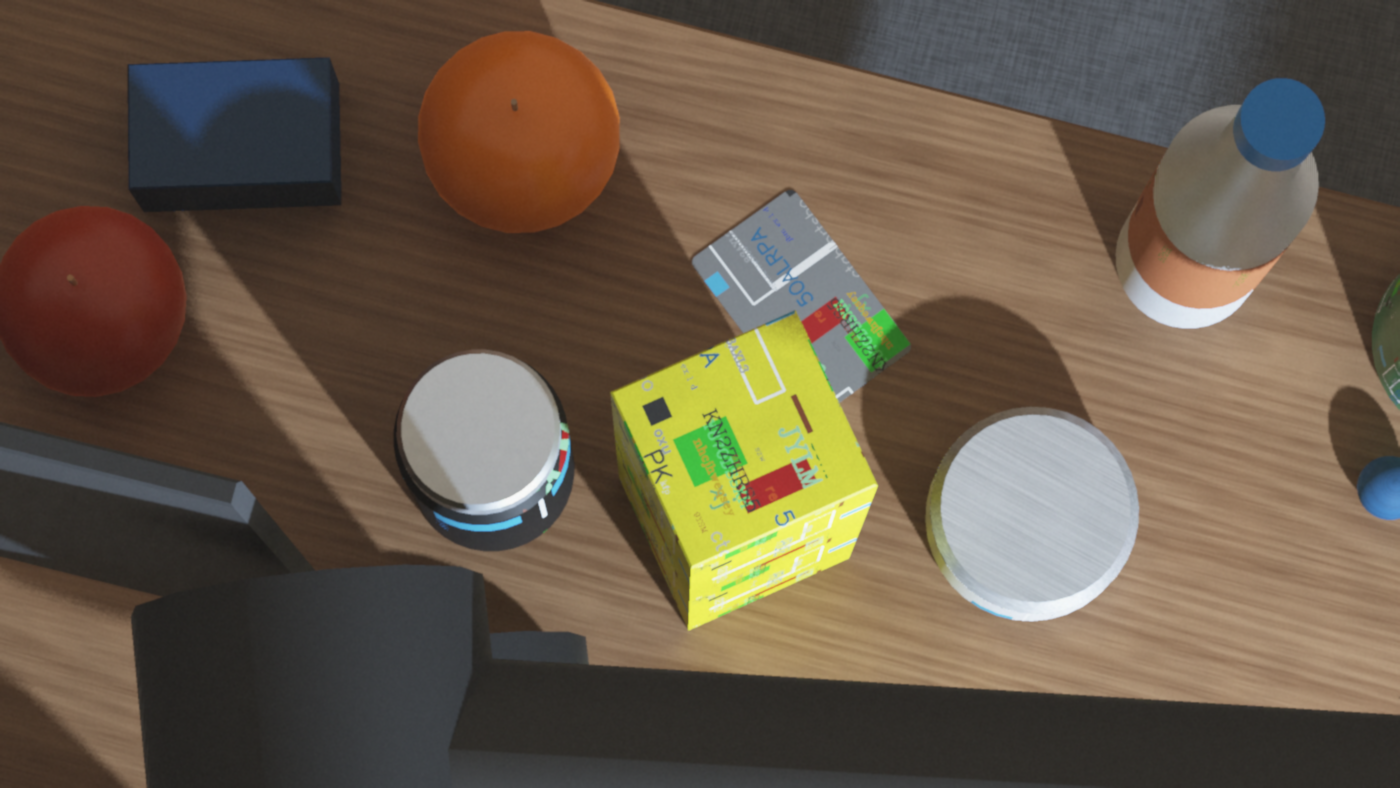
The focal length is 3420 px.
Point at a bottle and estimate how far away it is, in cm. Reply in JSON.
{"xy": [1222, 206], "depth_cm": 127.6}
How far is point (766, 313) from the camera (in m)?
1.44
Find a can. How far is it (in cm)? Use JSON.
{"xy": [1031, 513], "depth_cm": 138.7}
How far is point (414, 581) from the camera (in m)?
1.00
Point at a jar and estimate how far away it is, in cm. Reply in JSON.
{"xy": [485, 450], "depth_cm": 131.6}
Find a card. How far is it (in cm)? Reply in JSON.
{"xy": [807, 281], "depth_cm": 143.8}
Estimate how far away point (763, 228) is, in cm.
144.2
